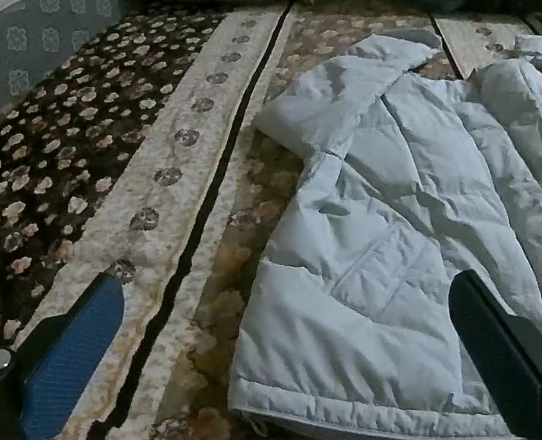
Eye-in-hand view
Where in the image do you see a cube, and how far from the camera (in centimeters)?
I can't tell, because I don't see any cube.
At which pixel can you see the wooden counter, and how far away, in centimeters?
I can't spot any wooden counter.
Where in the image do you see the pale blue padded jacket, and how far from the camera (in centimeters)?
(464, 232), 39.1 centimeters
